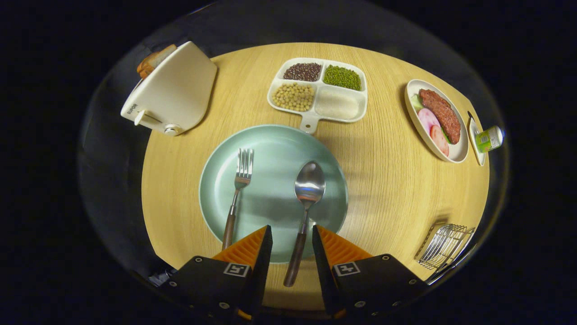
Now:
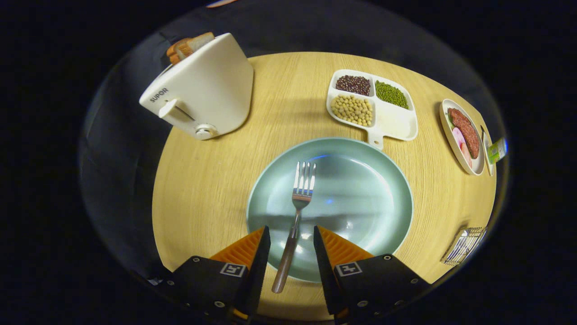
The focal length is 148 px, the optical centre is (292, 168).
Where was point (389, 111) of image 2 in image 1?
[333, 94]
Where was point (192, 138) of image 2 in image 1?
[166, 135]
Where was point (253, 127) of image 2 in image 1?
[210, 121]
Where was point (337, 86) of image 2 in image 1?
[284, 76]
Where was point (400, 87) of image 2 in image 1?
[356, 69]
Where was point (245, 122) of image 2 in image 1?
[205, 117]
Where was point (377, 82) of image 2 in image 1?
[329, 66]
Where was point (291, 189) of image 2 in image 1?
[234, 173]
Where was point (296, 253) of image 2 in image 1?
[241, 230]
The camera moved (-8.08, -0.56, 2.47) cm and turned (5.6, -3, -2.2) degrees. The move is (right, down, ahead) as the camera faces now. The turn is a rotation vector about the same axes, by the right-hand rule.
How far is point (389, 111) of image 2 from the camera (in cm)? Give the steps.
In image 1: (333, 94)
Lens distortion: too large to triangulate
Estimated depth ≈ 19.6 cm
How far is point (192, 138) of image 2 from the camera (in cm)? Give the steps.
In image 1: (166, 135)
Lens distortion: too large to triangulate
Estimated depth ≈ 28.3 cm
